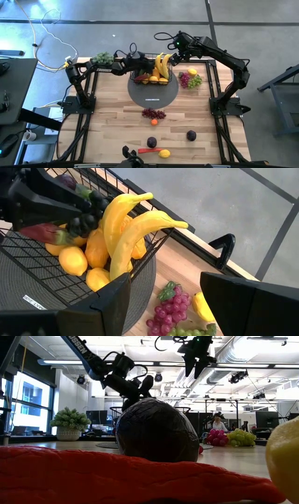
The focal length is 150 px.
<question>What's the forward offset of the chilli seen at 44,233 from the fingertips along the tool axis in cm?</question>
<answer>19</answer>
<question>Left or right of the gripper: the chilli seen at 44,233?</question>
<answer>left</answer>
